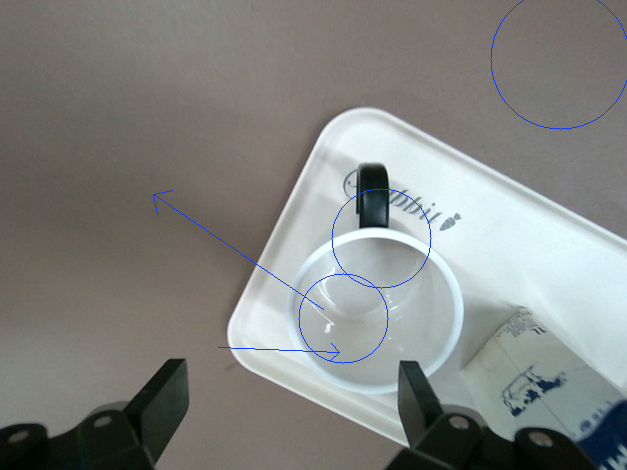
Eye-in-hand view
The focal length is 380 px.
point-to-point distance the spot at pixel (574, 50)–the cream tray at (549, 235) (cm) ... 12.3
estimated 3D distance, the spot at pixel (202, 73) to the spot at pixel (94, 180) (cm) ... 11.8
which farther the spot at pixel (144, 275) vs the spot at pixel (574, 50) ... spot at pixel (144, 275)
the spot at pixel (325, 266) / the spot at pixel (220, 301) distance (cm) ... 9.1
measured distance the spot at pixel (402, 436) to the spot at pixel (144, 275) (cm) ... 24.8
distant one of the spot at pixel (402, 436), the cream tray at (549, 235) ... spot at pixel (402, 436)
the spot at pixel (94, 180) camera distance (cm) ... 29.1
